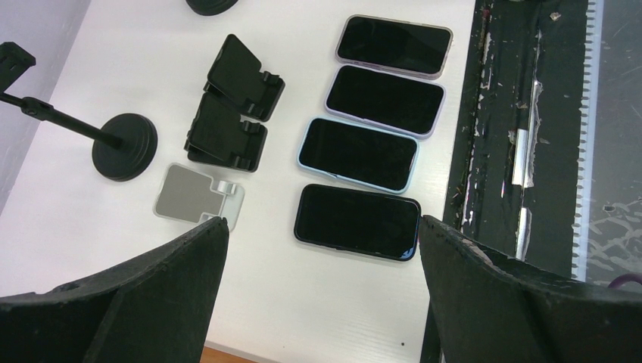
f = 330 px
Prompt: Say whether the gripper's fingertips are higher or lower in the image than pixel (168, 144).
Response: lower

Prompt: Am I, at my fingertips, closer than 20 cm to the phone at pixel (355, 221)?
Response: no

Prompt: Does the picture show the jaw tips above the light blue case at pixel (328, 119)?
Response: no

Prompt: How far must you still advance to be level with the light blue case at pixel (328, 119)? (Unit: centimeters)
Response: 26.8 cm

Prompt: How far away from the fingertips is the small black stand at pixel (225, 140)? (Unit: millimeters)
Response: 311 mm

